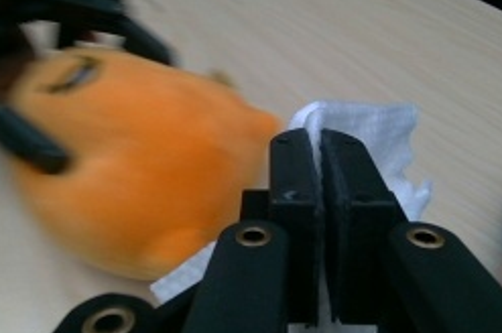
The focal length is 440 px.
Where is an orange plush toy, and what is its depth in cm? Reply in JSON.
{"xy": [161, 137], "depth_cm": 19.9}
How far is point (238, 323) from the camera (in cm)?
5.1
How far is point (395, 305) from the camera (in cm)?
6.8
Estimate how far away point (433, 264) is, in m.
0.062
